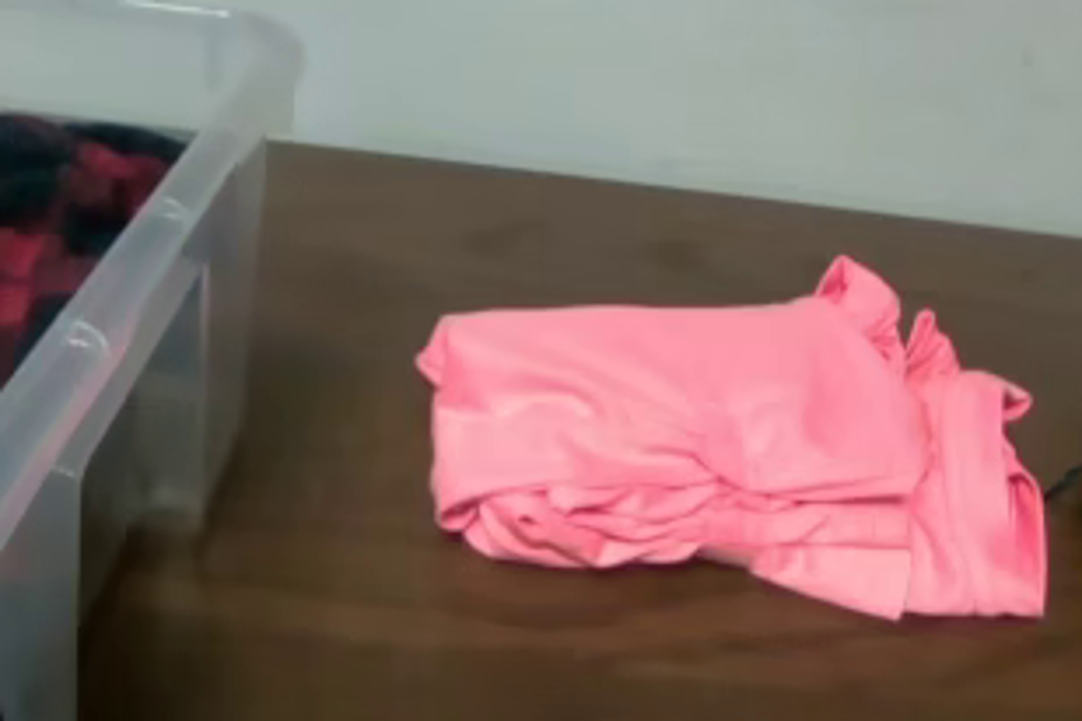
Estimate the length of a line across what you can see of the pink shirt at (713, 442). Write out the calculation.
Physical size: about 18.6 cm
Endpoints: (434, 449), (1001, 435)
Size in pixels = sqrt((1001 - 434)^2 + (449 - 435)^2) = 567 px
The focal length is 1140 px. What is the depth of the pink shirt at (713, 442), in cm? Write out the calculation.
Distance from the camera = focal length * physical size / size in pixels = 1140 * 18.6 / 567 = 37.4 cm
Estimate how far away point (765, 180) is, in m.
0.621
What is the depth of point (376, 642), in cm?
32.1
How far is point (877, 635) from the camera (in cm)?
34.8
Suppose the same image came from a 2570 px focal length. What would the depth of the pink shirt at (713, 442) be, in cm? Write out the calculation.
Distance from the camera = focal length * physical size / size in pixels = 2570 * 18.6 / 567 = 84.3 cm
